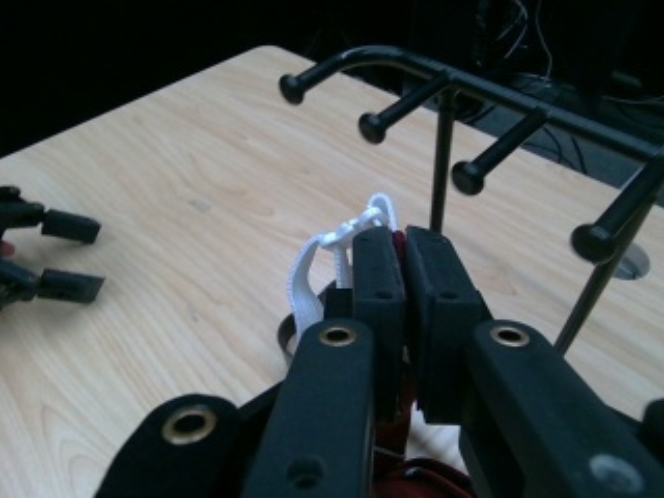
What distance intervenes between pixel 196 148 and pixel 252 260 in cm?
18.6

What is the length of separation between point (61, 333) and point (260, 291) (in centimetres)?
14.9

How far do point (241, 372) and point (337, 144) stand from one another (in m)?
0.273

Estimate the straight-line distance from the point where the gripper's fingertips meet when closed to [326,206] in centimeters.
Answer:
31.3

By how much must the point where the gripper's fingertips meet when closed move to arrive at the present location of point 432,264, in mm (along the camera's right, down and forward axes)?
(4, -3, -24)

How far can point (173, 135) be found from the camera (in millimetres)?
520

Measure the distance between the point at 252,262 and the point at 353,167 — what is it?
0.495 feet

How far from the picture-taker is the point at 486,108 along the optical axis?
1.625m

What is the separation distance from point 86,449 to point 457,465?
22.4 centimetres

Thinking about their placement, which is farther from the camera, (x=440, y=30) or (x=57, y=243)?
(x=440, y=30)

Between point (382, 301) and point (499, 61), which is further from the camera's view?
point (499, 61)

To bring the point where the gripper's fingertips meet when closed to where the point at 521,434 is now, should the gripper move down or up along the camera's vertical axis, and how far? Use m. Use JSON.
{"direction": "down", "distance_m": 0.016}

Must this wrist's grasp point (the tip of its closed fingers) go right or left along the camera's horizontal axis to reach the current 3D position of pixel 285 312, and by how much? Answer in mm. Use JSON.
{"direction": "left", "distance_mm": 51}

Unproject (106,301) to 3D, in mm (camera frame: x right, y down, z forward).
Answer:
(-176, 42, 365)

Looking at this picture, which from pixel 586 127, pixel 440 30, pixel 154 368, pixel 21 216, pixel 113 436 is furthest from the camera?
pixel 440 30

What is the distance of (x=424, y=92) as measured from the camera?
181 mm

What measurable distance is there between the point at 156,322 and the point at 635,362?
1.122ft

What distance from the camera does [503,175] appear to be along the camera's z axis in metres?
0.433

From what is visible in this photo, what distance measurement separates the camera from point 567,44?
1.539 m

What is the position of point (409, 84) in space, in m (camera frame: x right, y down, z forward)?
(0.286, -0.604, 1.634)

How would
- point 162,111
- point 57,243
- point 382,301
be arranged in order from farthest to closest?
point 162,111 > point 57,243 > point 382,301

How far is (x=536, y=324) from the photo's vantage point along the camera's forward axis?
31.7cm

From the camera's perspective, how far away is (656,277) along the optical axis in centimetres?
33.6

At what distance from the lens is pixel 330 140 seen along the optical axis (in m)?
0.494

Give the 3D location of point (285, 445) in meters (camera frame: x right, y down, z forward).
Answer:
(-0.005, 0.022, 0.051)

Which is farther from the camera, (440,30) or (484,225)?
(440,30)

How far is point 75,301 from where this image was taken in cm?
35.0
